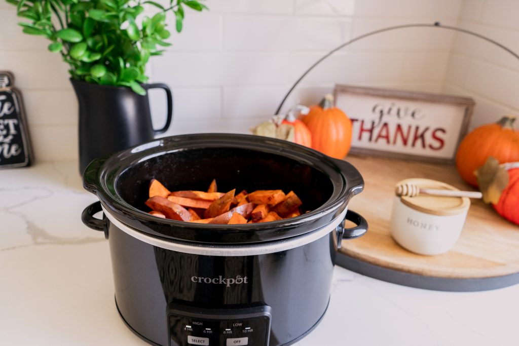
Prompt: which is deeper the wooden honey dipper or the orange pumpkin at (329, 128)
Response: orange pumpkin

Prompt: How long is the sweet potato wedge at (197, 195) at its longest point? I need it in centimetres.
Response: 7.3

Prompt: For a 16 centimetres opening, is the white ceramic jar narrow enough?
Response: Yes.

